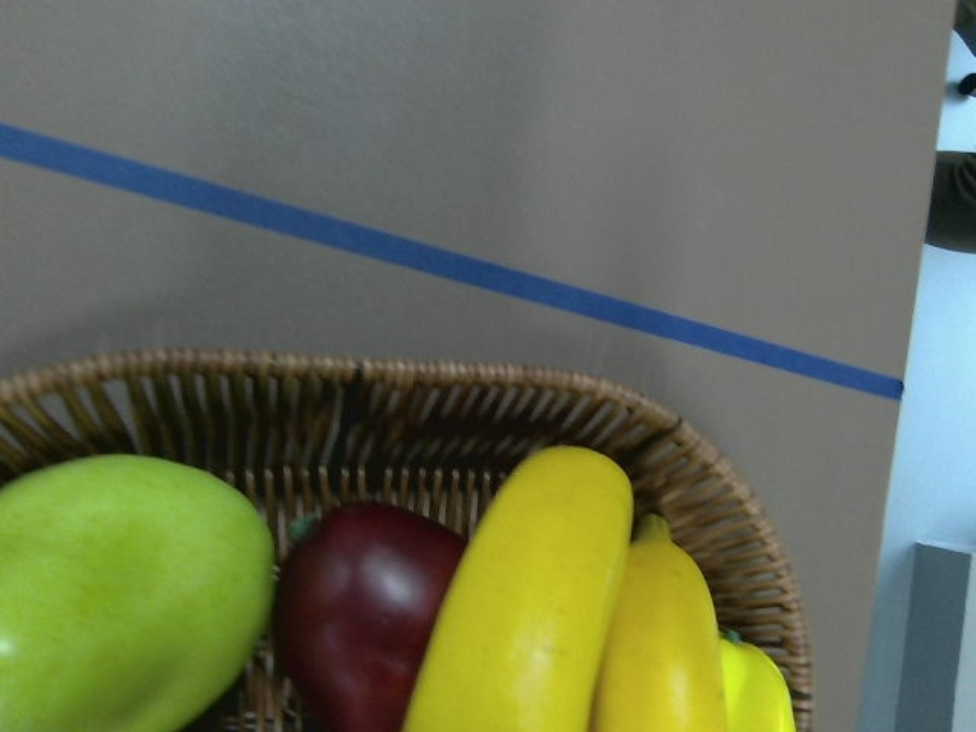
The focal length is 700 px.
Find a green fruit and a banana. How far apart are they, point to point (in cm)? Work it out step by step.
Green fruit: pixel (138, 560), depth ~ 16.0 cm
Banana: pixel (510, 664), depth ~ 14.5 cm
Difference in the image plane ~ 8.6 cm
Depth difference = 16.0 - 14.5 = 1.5 cm
Distance = sqrt(difference in the image plane**2 + depth difference**2) = sqrt(8.6**2 + 1.5**2) = 8.7 cm
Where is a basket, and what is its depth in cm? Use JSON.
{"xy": [310, 433], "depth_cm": 21.6}
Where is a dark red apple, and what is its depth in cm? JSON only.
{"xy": [337, 572], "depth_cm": 18.5}
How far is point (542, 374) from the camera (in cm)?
21.7
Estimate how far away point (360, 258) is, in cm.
24.2
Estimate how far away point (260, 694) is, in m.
0.21
